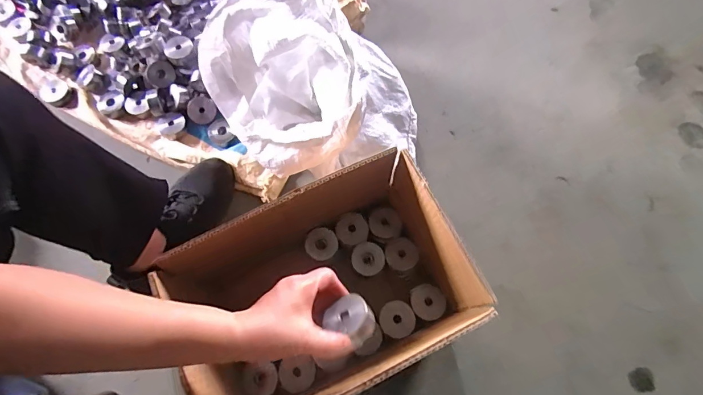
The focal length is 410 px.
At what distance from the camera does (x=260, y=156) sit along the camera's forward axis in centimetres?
55.9

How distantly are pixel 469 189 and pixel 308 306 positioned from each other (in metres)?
0.404

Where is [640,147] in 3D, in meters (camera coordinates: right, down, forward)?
(0.504, -0.091, 0.727)

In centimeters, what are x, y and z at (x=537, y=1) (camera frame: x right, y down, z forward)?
(38.6, -41.1, 83.4)

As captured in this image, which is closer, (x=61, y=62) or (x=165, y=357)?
(x=165, y=357)

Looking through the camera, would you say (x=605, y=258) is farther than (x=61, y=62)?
No

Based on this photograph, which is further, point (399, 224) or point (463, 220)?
point (463, 220)

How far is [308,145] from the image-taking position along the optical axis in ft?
1.628

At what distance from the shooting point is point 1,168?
0.340 meters

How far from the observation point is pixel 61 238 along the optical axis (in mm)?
449

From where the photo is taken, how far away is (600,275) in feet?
2.182

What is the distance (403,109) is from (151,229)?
0.440 m

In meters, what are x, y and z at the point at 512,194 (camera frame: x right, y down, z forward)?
(0.262, -0.007, 0.676)

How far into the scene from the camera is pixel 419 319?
56.6cm

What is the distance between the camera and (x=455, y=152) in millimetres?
726

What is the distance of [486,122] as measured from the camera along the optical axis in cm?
73.5

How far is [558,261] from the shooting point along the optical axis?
0.672 m

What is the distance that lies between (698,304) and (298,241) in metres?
0.612

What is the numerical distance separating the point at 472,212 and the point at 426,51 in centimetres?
33.9

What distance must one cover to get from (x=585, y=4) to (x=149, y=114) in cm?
89.8

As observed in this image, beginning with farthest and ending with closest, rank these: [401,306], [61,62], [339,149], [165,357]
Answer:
[61,62]
[401,306]
[339,149]
[165,357]

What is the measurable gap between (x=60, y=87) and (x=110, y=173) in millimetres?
449

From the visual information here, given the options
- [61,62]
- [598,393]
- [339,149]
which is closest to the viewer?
[339,149]
